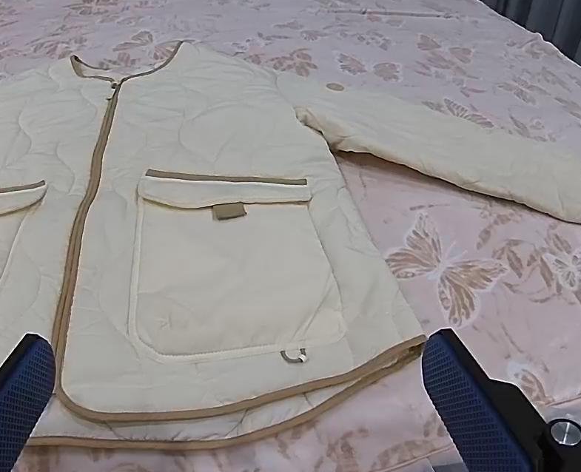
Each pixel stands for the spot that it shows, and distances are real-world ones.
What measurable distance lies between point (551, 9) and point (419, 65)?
1.30 meters

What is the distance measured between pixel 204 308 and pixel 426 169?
0.32m

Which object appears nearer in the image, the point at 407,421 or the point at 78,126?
the point at 407,421

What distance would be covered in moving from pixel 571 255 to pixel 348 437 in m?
0.33

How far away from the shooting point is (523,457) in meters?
0.07

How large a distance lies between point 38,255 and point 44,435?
0.512ft

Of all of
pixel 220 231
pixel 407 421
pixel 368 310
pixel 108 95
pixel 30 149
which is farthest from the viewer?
pixel 108 95

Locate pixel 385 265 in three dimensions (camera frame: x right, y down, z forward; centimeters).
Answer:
(8.0, 2.5, 37.8)

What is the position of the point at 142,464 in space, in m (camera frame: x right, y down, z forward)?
(-0.092, 0.151, 0.263)

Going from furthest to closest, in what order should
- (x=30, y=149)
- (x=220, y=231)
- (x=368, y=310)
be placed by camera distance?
(x=30, y=149) → (x=220, y=231) → (x=368, y=310)

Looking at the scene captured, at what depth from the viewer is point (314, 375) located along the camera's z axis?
12.03 inches

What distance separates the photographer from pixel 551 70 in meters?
0.92

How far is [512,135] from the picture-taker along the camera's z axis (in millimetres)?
604

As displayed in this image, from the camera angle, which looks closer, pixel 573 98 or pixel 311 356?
pixel 311 356

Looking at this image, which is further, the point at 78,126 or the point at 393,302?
the point at 78,126

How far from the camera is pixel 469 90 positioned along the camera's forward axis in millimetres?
742

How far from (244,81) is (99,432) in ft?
1.57

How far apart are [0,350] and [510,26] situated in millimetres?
1456

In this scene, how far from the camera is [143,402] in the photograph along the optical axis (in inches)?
10.90

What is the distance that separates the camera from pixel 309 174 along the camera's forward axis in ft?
1.52

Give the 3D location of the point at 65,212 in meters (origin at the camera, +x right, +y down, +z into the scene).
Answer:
(-0.208, -0.020, 0.390)

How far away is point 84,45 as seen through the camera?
2.433ft

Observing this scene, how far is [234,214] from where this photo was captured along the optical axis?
1.317ft
